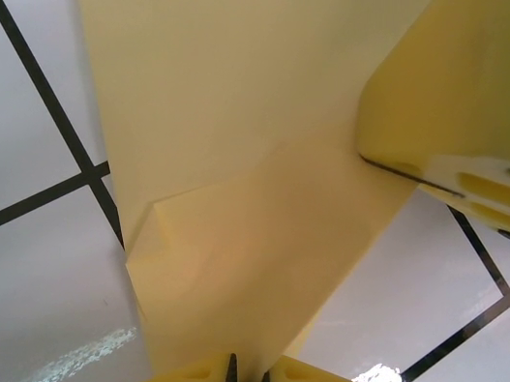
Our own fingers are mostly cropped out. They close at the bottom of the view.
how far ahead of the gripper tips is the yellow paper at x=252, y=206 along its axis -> 3.0 centimeters
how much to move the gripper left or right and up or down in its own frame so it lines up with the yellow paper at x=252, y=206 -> right: 0.1 centimeters / up: 3.1 centimeters
